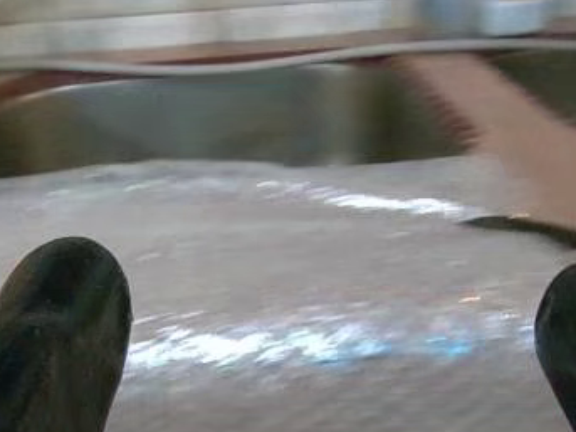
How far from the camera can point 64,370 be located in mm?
75

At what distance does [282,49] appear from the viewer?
2.453 feet

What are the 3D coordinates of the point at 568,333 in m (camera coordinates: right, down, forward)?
(0.040, 0.017, 0.096)

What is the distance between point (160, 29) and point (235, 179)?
1.466 feet

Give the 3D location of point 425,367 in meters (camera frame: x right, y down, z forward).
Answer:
(0.058, 0.064, 0.283)

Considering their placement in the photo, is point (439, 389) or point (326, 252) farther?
point (326, 252)

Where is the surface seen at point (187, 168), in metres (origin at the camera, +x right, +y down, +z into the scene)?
(-0.060, -0.027, 0.401)

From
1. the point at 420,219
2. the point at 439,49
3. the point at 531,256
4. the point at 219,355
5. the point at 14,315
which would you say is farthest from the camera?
the point at 439,49

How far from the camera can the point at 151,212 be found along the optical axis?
1.198 ft

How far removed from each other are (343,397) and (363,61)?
1.611ft

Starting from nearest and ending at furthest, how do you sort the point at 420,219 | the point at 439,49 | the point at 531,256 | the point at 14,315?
the point at 14,315 → the point at 531,256 → the point at 420,219 → the point at 439,49

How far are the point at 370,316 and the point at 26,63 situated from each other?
0.59 meters

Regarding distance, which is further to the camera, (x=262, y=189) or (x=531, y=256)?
(x=262, y=189)

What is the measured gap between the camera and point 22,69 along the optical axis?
72.1 centimetres

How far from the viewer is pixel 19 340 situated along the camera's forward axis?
0.235 feet

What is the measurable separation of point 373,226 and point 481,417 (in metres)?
0.11

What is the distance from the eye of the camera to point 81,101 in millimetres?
711

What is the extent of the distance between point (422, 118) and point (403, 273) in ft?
0.99

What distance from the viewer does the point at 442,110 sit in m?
0.56

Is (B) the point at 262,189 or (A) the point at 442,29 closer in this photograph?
(B) the point at 262,189

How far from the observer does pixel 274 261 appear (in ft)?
1.05

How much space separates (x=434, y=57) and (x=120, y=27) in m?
0.35

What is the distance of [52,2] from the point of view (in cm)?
75.5
